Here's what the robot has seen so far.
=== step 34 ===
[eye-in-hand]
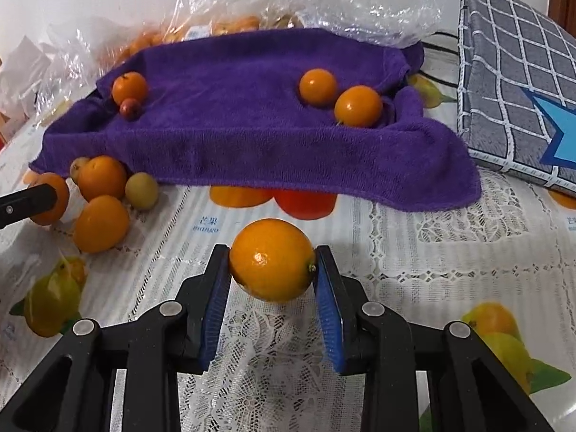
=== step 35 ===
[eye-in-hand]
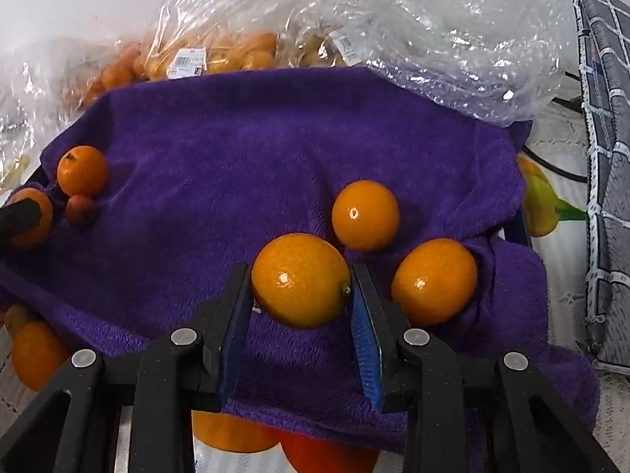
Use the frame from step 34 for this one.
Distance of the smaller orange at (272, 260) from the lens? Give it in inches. I'd estimate 4.1 inches.
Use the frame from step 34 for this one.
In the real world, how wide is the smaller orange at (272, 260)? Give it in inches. I'd say 1.3 inches.
